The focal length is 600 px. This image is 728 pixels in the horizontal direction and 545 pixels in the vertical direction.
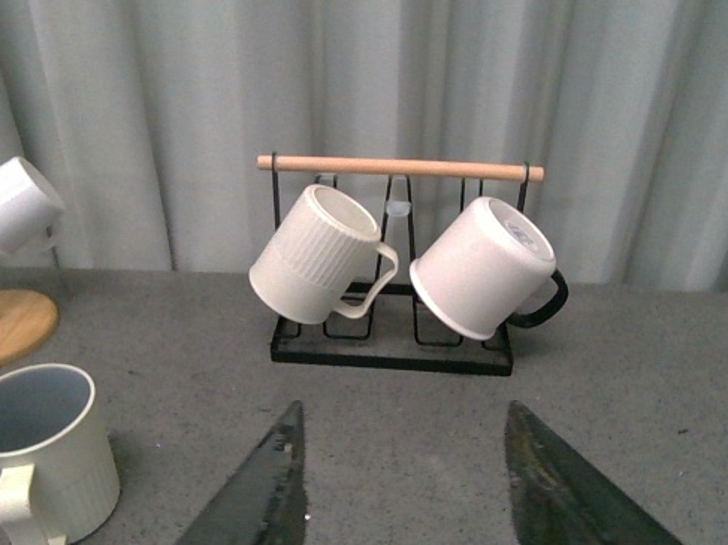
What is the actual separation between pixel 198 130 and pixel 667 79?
47.6 centimetres

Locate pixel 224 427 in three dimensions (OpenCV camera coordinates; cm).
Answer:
(-11.5, 12.8, 48.4)

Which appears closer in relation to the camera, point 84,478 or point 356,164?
point 84,478

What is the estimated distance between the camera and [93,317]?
0.62 metres

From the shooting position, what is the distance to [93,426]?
0.37m

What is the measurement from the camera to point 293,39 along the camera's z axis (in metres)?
0.58

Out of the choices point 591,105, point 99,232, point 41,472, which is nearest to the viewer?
point 41,472

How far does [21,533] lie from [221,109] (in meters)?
0.42

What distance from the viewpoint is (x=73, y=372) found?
39.0cm

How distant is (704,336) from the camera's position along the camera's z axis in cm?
61.3

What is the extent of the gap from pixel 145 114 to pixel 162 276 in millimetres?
186

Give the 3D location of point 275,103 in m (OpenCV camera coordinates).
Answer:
(-0.090, -0.171, 0.602)

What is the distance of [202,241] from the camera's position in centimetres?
69.7

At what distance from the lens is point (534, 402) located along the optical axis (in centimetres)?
51.9

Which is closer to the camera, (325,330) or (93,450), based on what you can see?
(93,450)

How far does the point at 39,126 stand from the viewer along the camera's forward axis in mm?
632

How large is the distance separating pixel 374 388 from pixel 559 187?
32.6cm

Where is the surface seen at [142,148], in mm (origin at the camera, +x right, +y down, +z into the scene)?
(-237, -133, 631)

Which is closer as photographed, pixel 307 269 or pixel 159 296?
pixel 307 269

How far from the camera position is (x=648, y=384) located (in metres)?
0.54

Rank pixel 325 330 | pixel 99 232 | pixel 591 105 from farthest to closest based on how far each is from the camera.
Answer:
pixel 99 232 > pixel 591 105 > pixel 325 330

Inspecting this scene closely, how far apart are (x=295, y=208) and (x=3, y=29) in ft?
1.22
